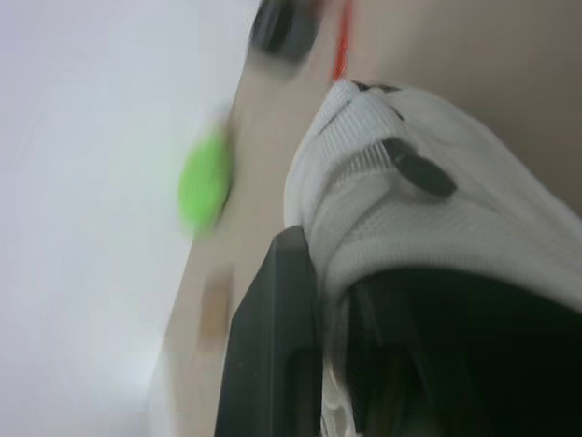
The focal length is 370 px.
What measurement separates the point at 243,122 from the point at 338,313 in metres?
0.386

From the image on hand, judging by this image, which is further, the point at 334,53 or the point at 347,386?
the point at 334,53

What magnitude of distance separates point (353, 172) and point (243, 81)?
38.6 cm

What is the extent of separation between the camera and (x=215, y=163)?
39.6 centimetres

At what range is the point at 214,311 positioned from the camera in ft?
1.232

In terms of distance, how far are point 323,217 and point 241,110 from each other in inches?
15.14

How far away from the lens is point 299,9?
0.280 meters

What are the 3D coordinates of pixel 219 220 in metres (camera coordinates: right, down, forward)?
(-0.081, 0.002, 0.419)

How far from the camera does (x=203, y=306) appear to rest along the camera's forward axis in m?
0.412

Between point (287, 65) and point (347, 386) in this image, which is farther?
point (287, 65)

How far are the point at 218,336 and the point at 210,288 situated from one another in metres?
0.062

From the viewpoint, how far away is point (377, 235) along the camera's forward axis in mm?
67

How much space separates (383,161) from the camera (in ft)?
0.239

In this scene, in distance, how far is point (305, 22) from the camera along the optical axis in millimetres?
280

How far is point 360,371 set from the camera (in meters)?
0.064

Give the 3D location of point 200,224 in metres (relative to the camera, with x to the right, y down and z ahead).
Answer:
(-0.098, 0.006, 0.398)

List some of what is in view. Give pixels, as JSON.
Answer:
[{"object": "white strap", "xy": [439, 225]}]
